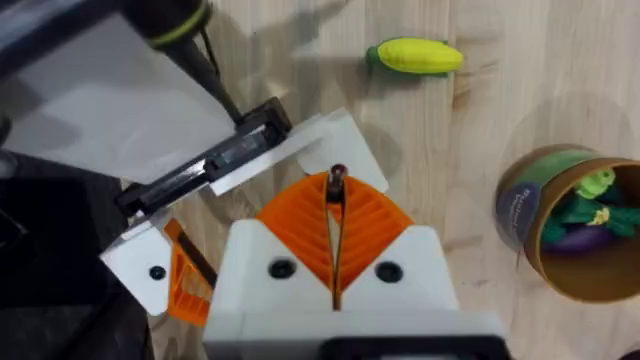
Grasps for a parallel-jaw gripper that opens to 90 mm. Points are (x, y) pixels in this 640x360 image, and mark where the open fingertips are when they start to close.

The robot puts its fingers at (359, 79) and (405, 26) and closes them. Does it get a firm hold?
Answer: No

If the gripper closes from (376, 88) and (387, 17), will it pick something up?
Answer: Yes

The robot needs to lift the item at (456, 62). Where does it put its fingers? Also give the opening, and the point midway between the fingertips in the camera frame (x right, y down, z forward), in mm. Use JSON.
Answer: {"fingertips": [[407, 84], [415, 27]], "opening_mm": 53, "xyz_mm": [86, -116, 359]}

